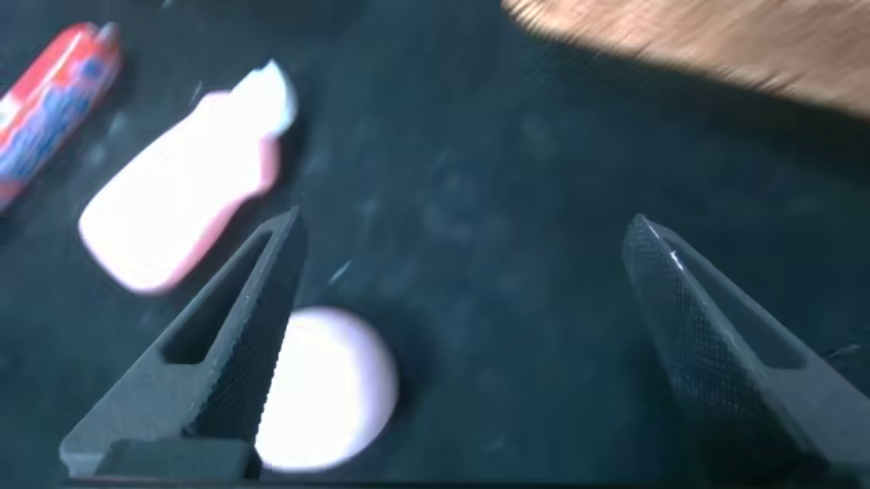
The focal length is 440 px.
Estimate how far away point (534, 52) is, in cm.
21.0
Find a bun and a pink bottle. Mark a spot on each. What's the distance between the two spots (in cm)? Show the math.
Bun: at (325, 394), depth: about 17.7 cm
Pink bottle: at (177, 190), depth: about 20.4 cm
Difference across the image: about 11.4 cm
Depth difference = 20.4 - 17.7 = 2.7 cm
Total distance = sqrt(difference across the image^2 + depth difference^2) = sqrt(11.4^2 + 2.7^2) = 11.7 cm
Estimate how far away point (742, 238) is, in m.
0.194
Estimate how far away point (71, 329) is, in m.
0.234
